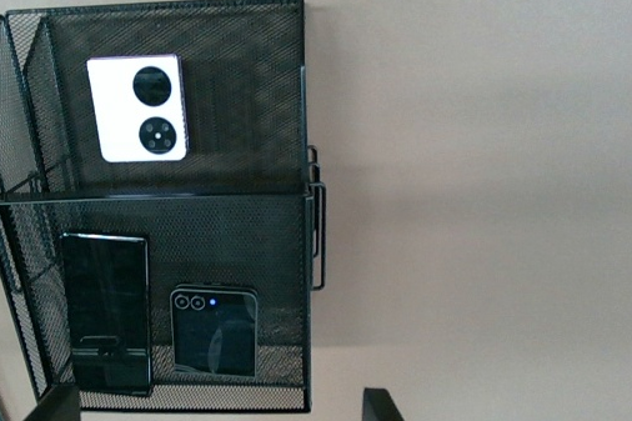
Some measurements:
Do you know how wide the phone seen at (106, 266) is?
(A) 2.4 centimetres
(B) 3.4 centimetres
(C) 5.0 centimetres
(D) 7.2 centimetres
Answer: (D)
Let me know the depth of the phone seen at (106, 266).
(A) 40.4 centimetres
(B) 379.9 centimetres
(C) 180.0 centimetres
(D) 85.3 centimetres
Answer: (A)
